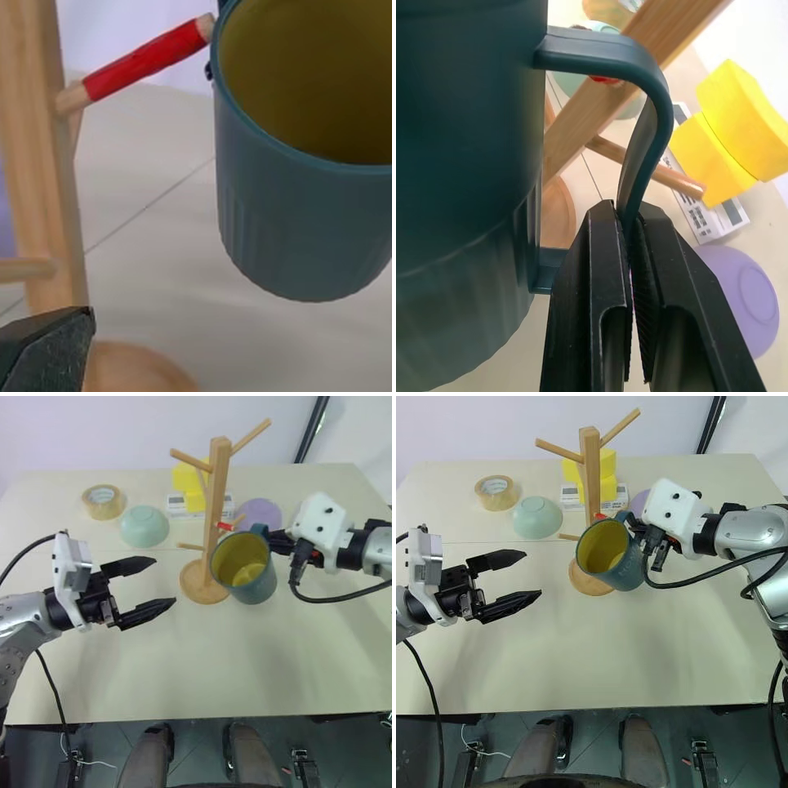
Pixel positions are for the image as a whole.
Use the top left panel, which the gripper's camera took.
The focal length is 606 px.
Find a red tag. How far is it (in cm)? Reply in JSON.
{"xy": [138, 60], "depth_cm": 19.7}
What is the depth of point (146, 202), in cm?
51.9
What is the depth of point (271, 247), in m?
0.208
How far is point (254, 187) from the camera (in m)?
0.184
